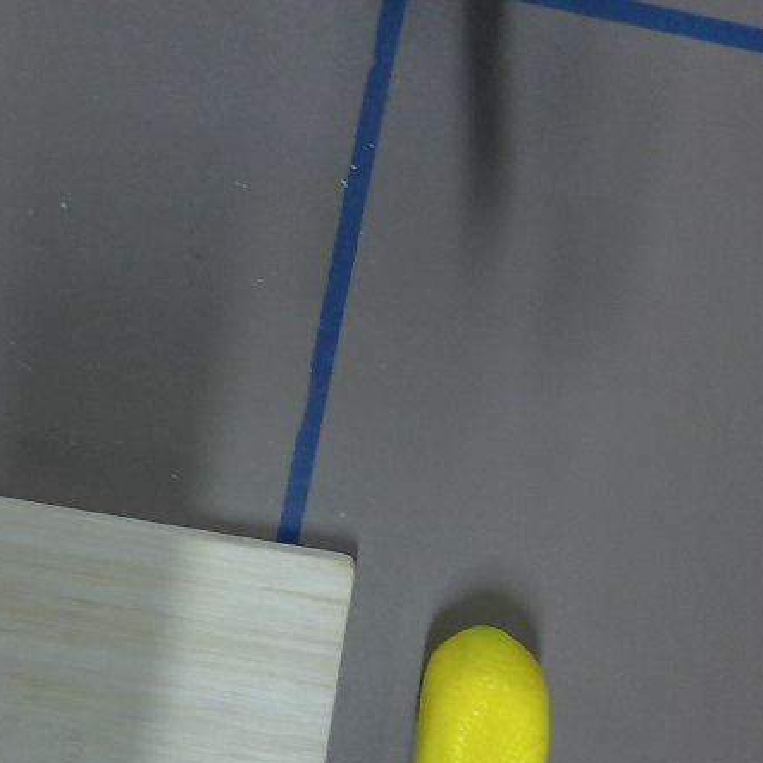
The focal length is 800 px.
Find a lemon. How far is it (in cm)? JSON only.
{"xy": [481, 750], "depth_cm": 31.5}
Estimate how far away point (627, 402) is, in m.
0.350
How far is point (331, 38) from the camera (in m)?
0.343
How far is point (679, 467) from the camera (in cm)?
35.1
